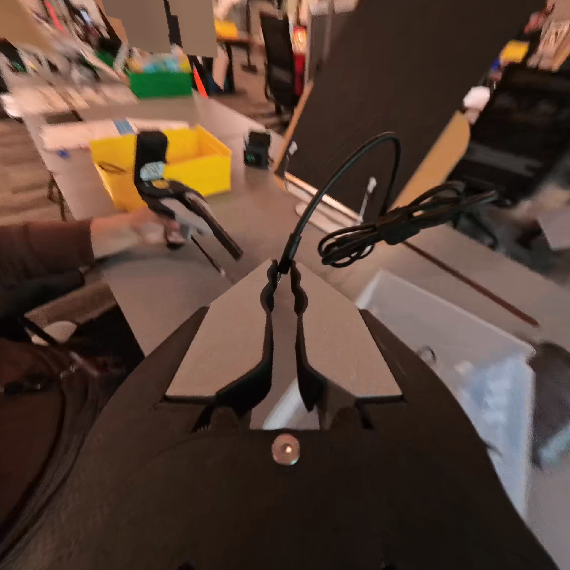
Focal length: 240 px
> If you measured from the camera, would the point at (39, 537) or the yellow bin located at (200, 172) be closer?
point at (39, 537)
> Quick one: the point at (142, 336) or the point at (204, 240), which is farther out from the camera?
point at (204, 240)
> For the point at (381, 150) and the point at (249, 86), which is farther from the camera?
point at (249, 86)
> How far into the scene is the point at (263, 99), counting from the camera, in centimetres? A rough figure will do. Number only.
393
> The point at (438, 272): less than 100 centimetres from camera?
Yes.
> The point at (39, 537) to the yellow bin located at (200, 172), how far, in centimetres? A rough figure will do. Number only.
67
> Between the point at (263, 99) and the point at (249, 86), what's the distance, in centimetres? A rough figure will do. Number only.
87
